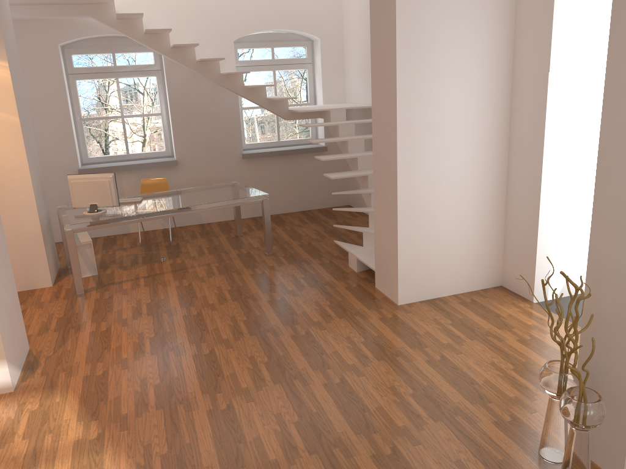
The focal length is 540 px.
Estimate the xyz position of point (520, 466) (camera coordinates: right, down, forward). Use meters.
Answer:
(1.11, 1.24, 2.89)

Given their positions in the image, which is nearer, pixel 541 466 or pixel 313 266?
pixel 541 466

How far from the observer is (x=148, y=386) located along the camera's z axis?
12.6 ft

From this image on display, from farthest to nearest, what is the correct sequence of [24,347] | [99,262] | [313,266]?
1. [99,262]
2. [313,266]
3. [24,347]

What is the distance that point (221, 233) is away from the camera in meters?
7.63

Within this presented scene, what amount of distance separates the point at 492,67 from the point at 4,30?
15.3 ft

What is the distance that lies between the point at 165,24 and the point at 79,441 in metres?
5.83

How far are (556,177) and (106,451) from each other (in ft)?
13.1

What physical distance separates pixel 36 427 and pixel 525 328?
3.64 m

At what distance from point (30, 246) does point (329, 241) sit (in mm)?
3448

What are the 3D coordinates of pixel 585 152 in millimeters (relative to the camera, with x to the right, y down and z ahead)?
(2340, -700, 4647)

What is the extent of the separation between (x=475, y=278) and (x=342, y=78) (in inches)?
173

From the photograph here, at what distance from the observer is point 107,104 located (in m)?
9.31

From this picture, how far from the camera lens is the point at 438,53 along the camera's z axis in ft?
14.7

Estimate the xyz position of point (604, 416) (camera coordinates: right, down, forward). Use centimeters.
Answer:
(135, 84, 251)

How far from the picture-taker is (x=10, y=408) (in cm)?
367

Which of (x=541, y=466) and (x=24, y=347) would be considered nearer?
(x=541, y=466)

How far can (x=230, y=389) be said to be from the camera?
3758 mm

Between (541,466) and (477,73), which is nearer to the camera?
(541,466)

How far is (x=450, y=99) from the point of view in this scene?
4613 millimetres

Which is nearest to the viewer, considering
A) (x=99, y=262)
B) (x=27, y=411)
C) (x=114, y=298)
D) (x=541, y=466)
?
(x=541, y=466)

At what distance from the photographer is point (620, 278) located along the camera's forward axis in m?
2.56

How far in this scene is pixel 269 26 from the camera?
7.80 meters
